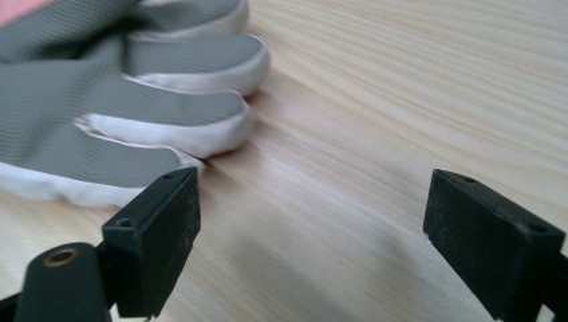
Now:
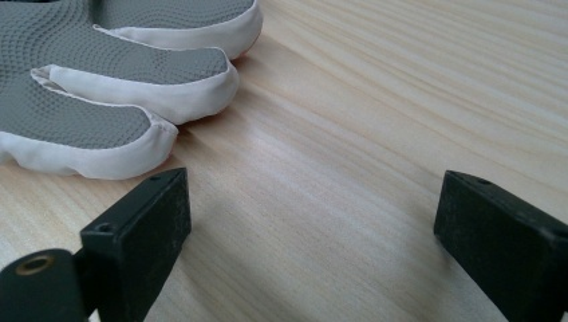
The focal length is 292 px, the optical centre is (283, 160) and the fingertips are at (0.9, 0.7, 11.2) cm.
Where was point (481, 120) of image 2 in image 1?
[470, 138]
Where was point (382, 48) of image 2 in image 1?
[378, 75]
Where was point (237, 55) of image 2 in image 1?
[249, 92]
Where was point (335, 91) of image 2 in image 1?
[338, 118]
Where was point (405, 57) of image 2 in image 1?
[399, 82]
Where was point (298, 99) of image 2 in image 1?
[305, 128]
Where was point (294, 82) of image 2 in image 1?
[300, 111]
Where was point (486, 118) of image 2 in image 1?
[474, 136]
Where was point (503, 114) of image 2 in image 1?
[489, 132]
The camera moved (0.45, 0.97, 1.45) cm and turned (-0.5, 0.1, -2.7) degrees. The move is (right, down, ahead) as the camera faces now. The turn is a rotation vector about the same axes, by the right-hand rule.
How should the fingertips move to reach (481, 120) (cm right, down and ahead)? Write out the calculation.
Match in image 1: (470, 138)
Lens distortion: small
Without the rotation = (470, 138) rotated by (0.5, -0.1, 2.7) degrees = (470, 144)
Parallax in y = 144 - 120 = 24 px
Pixels from centre = 144 - 160 = -16 px
Depth = (focal length × move down - pixels from centre × move ahead) / parallax = (292 × 0.97 - (-16) × 1.45) / 24 = (283.24 - (-23.2)) / 24 = 306.44 / 24 = 12.8 cm
Right of the camera = (x - centre x) × depth / focal length = (481 - 283) × 12.8 / 292 = 8.7 cm
Down from the camera = (y - centre y) × depth / focal length = (120 - 160) × 12.8 / 292 = -1.8 cm
Offset = (right, down, depth) - fingertips = (8.7, -1.8, 12.8) - (0.9, 0.7, 11.2) = (7.8, -2.5, 1.6) cm
Is that point where the fingertips would close? no
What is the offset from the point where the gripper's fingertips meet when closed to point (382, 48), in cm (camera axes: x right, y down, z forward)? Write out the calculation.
Match in image 1: (378, 75)
Lens distortion: small
Without the rotation = (378, 75) rotated by (0.5, -0.1, 2.7) degrees = (382, 77)
Parallax in y = 77 - 48 = 29 px
Pixels from centre = 77 - 160 = -83 px
Depth = (focal length × move down - pixels from centre × move ahead) / parallax = (292 × 0.97 - (-83) × 1.45) / 29 = (283.24 - (-120.35)) / 29 = 403.59 / 29 = 13.9 cm
Right of the camera = (x - centre x) × depth / focal length = (382 - 283) × 13.9 / 292 = 4.7 cm
Down from the camera = (y - centre y) × depth / focal length = (48 - 160) × 13.9 / 292 = -5.3 cm
Offset = (right, down, depth) - fingertips = (4.7, -5.3, 13.9) - (0.9, 0.7, 11.2) = (3.8, -6.0, 2.7) cm
Is that point where the fingertips would close? no
